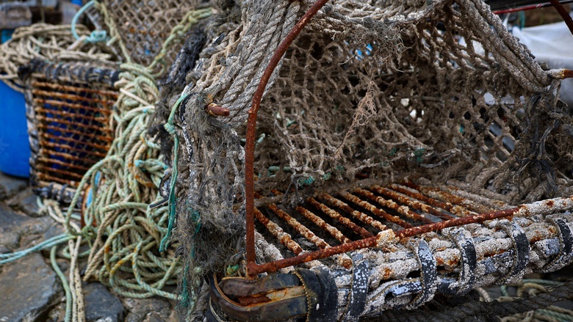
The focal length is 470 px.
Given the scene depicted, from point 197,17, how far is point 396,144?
4.82ft

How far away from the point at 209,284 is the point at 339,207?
85cm

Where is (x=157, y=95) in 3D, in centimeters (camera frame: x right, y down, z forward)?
(-80, -41, 286)

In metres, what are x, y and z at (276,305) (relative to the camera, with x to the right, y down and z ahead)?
(-0.03, 0.39, 1.26)

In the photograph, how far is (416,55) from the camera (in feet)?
7.10

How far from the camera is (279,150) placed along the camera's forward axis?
7.16 feet

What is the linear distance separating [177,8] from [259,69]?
6.71 ft

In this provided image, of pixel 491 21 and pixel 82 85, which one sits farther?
pixel 82 85

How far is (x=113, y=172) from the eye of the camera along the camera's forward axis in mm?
2763

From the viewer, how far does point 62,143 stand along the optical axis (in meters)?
3.32

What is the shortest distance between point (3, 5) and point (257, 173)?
3753 millimetres

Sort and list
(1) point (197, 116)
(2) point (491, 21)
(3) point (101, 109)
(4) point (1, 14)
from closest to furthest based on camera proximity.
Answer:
1. (1) point (197, 116)
2. (2) point (491, 21)
3. (3) point (101, 109)
4. (4) point (1, 14)

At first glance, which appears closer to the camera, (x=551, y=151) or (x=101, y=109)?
(x=551, y=151)

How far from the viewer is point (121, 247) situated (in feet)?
8.73

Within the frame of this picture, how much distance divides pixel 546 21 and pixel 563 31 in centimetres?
309

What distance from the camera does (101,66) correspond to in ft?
10.4

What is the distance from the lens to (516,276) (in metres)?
1.58

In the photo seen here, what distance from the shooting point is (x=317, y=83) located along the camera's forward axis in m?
2.10

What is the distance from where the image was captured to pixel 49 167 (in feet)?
11.2

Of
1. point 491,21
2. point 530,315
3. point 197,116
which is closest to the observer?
point 197,116

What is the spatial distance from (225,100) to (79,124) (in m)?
2.12

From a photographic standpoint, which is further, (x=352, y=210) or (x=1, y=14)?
(x=1, y=14)

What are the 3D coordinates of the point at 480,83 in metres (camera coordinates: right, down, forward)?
(0.86, -0.35, 2.09)
